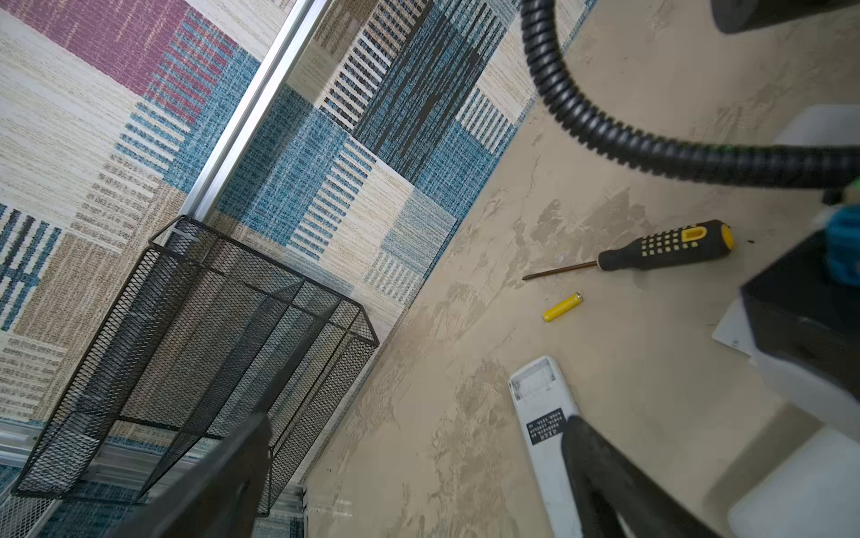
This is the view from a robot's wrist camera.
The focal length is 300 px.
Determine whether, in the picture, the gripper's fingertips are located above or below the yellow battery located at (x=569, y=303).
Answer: below
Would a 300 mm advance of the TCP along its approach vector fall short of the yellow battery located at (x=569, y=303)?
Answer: no
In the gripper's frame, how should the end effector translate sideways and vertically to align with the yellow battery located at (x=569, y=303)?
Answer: 165 mm right / 91 mm down
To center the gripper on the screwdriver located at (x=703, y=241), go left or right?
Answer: right
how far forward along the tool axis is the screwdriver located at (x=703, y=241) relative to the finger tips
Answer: around 144 mm
